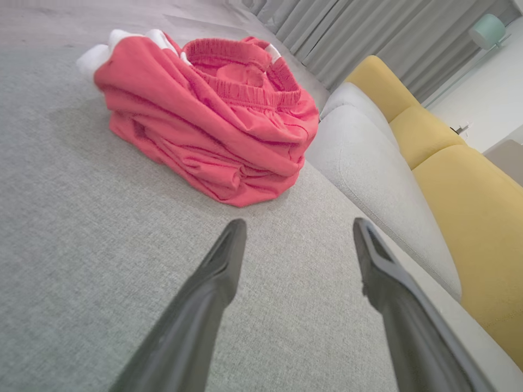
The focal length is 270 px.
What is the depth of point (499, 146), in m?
1.71
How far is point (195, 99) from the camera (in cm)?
19.2
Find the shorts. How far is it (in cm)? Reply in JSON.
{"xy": [212, 115], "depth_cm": 19.8}
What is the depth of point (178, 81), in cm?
19.3
